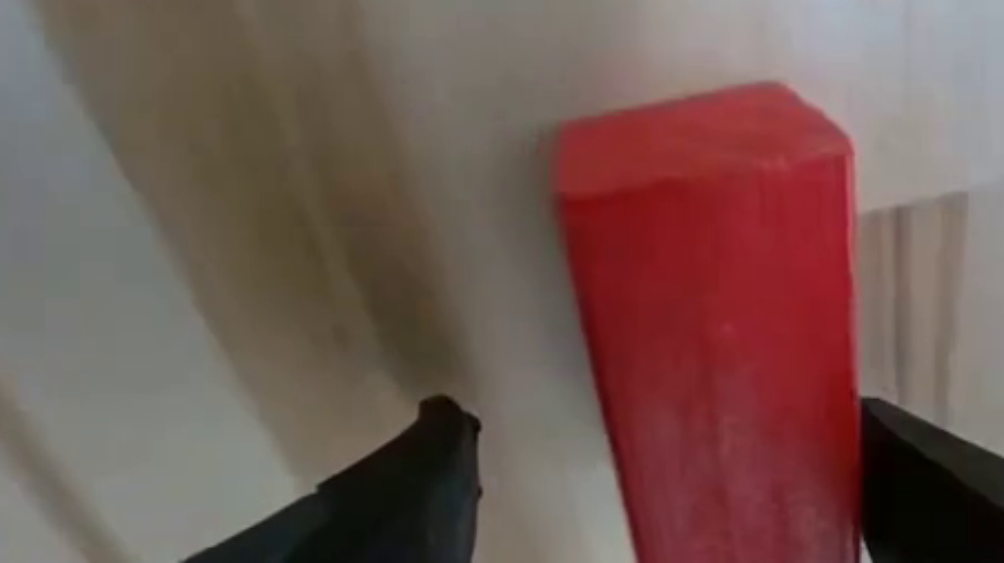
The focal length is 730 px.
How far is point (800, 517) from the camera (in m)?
0.091
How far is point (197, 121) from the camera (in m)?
0.093
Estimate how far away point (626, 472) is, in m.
0.087
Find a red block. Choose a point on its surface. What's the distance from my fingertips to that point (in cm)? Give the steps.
Where the fingertips would meet: pixel (663, 438), depth ≈ 10.9 cm
Red block: pixel (704, 176), depth ≈ 7.2 cm
Forward = object depth - fingertip depth = 7.2 - 10.9 = -3.7 cm
Right of the fingertips ≈ 0.1 cm
Down from the fingertips ≈ -3.2 cm
Total distance = √(forward² + right² + down²) = √((-3.7)² + 0.1² + (-3.2)²) = 4.9 cm
